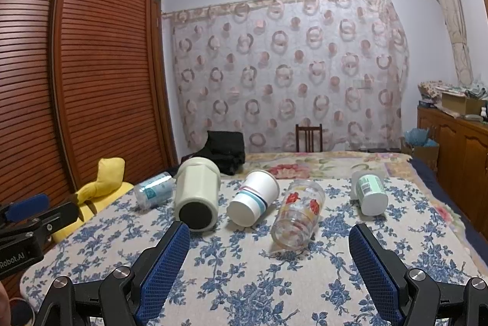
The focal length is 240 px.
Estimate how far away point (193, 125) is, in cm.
232.2
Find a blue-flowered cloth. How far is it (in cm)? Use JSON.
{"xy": [257, 323], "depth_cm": 19.5}
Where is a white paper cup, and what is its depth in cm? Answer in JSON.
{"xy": [259, 191], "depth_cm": 37.4}
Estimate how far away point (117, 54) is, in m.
0.942
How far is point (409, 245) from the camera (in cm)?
27.0
